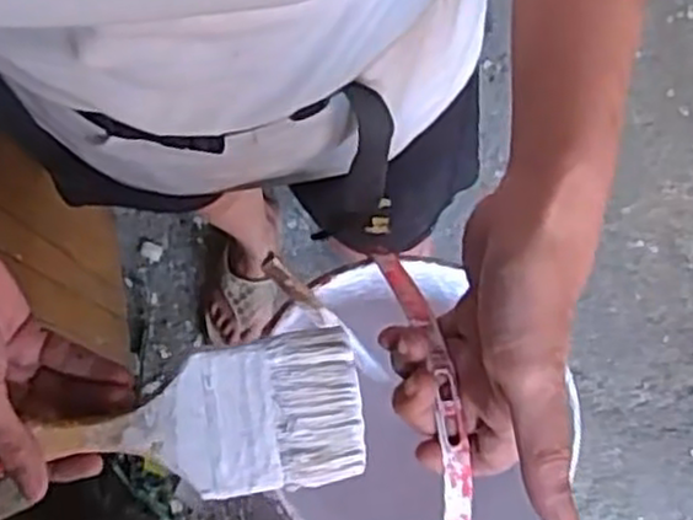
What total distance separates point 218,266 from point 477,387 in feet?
3.241

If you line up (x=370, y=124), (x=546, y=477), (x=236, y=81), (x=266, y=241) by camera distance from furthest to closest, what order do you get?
(x=266, y=241) > (x=370, y=124) > (x=236, y=81) > (x=546, y=477)

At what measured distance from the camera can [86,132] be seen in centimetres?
42.4

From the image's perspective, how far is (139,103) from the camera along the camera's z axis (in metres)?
0.354

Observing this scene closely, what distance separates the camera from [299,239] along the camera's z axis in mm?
1379

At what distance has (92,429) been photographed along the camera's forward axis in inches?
16.28

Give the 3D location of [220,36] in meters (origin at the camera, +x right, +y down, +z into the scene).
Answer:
(-0.047, -0.083, 0.324)

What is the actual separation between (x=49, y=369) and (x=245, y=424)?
0.345 ft

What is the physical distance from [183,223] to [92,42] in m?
1.067

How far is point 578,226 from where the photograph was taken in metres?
0.317

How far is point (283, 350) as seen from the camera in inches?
17.06

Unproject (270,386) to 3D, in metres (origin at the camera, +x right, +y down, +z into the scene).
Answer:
(-0.037, 0.062, 0.431)

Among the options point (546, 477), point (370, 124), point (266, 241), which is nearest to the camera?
point (546, 477)

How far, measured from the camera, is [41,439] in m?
0.406

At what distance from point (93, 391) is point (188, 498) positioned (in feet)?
2.934

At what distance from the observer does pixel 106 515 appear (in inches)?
49.46

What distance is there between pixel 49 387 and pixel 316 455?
14.0 centimetres

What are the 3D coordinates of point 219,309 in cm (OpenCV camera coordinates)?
(-19.2, 7.4, 131.4)

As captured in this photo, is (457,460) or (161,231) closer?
(457,460)

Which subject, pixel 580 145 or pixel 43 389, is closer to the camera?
pixel 580 145

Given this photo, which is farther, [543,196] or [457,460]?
[457,460]

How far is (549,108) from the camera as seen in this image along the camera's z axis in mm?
328

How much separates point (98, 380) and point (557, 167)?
249 millimetres
